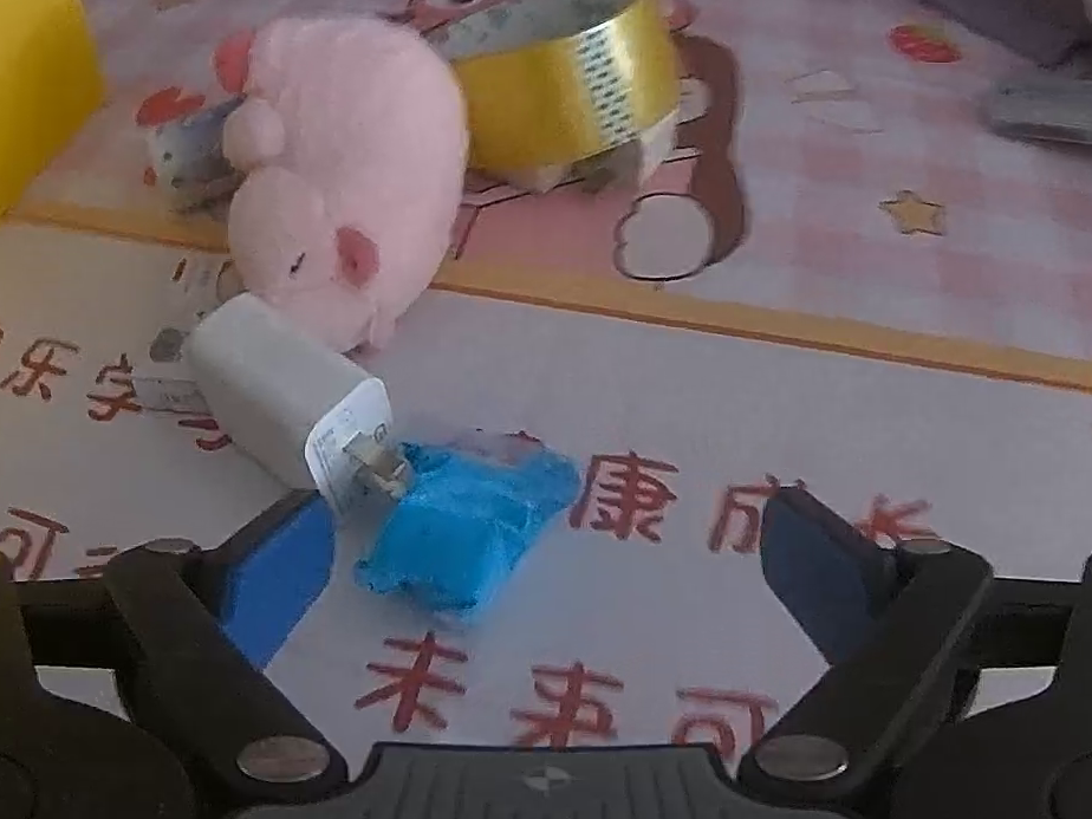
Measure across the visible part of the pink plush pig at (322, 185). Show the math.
Real span ≈ 6.6 cm
Edge pixels: (240, 185), (462, 185)
Span in pixels = 462 − 240 = 222 px
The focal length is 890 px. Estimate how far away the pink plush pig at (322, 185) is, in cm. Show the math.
Distance = focal length × real span / span in pixels = 890 × 6.6 / 222 = 26.5 cm
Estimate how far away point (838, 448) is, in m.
0.238
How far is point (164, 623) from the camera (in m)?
0.074
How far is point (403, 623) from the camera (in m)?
0.207
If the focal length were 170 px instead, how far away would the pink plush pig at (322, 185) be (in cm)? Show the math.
Distance = focal length × real span / span in pixels = 170 × 6.6 / 222 = 5.1 cm
